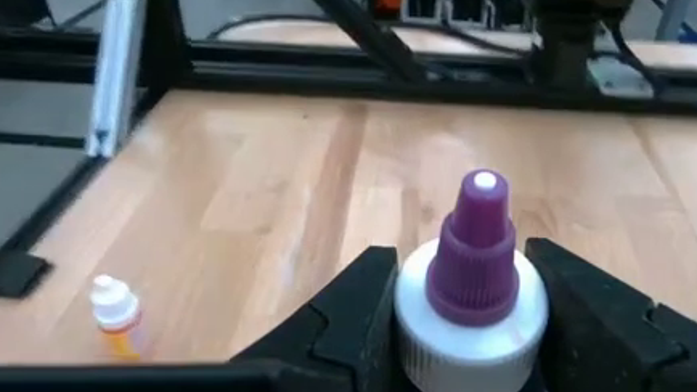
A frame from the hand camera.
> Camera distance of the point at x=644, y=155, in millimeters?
approx. 397mm
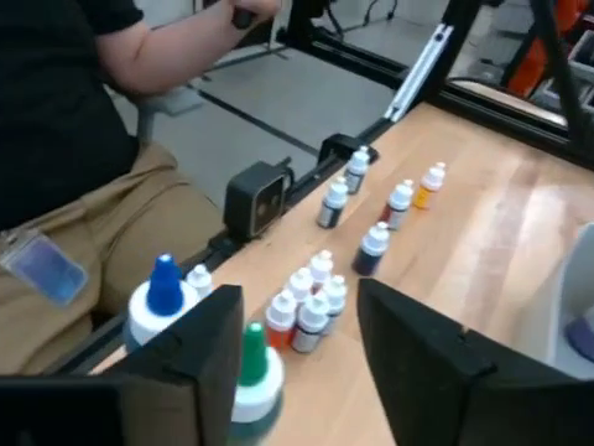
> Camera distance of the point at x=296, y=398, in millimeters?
approx. 237mm
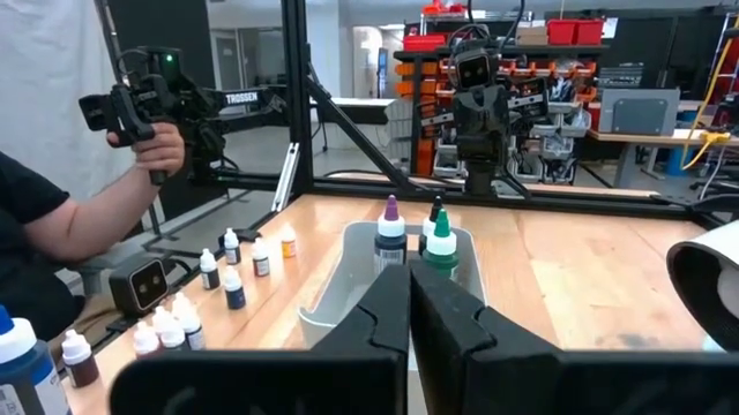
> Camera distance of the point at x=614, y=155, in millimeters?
approx. 2380mm
